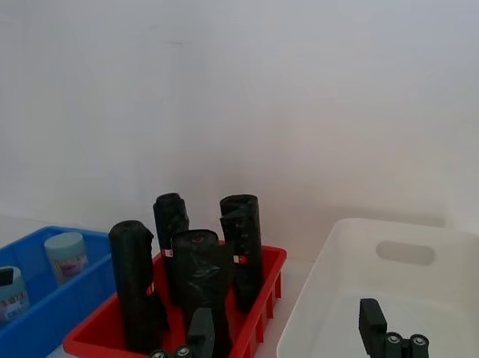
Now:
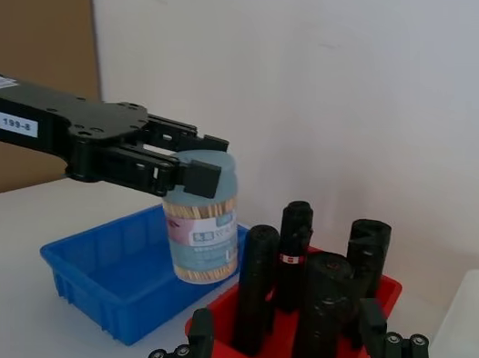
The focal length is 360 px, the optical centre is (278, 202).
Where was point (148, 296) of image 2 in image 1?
[19, 328]
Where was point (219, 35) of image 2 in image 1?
[57, 48]
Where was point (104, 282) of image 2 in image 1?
out of view
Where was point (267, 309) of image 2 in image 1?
[153, 304]
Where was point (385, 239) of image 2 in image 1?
[253, 208]
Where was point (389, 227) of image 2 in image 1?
[255, 197]
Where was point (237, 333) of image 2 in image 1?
[128, 337]
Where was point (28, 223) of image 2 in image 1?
out of view
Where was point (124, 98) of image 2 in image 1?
out of view
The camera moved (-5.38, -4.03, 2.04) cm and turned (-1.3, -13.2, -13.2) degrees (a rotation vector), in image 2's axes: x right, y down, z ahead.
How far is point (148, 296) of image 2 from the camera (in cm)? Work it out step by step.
In image 1: (19, 328)
Lens distortion: small
Corrected for the turn = (19, 328) rotated by (1.3, 13.2, 13.2) degrees = (112, 258)
Shift in y = 258 − 296 = -38 px
Pixels from centre = 258 − 202 = 56 px
Depth = (focal length × move down − pixels from centre × move ahead) ÷ shift = (360 × (-4.03) − 56 × 2.04) ÷ (-38) = (-1450.8 − 114.24) ÷ (-38) = -1565.04 ÷ (-38) = 41.2 cm
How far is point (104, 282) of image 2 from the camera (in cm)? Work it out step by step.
In image 1: out of view, so can't triangulate
Depth ≈ 52.3 cm
